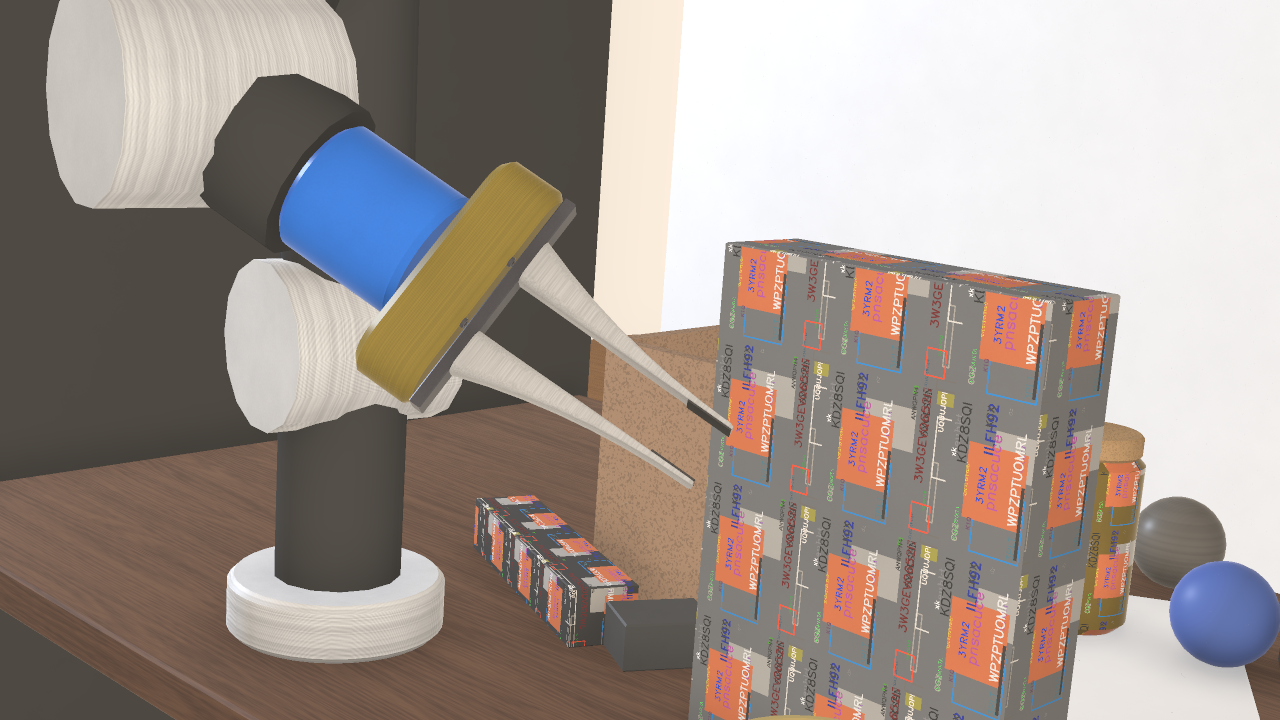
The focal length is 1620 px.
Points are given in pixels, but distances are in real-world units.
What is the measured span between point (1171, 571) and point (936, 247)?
18.28 inches

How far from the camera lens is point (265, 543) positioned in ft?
3.738

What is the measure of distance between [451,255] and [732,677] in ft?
0.971

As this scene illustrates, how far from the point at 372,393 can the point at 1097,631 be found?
500mm

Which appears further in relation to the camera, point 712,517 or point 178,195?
point 712,517

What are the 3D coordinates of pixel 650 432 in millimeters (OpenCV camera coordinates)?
(7, 47, 1052)

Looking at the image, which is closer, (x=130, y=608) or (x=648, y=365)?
(x=648, y=365)

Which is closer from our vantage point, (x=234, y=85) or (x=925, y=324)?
(x=234, y=85)

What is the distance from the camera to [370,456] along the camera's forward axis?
0.942m

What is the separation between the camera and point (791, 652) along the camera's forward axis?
826 millimetres

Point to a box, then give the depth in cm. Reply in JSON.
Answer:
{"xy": [550, 566], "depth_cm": 101.5}

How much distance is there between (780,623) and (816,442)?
0.100 meters

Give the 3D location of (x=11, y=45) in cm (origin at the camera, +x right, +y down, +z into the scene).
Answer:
(-46.1, -23.1, 118.6)

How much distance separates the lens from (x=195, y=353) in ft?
4.412

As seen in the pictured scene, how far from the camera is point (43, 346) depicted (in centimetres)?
124.7

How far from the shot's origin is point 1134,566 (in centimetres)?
122.6

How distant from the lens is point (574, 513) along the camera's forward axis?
1.263m

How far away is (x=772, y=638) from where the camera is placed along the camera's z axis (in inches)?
32.87
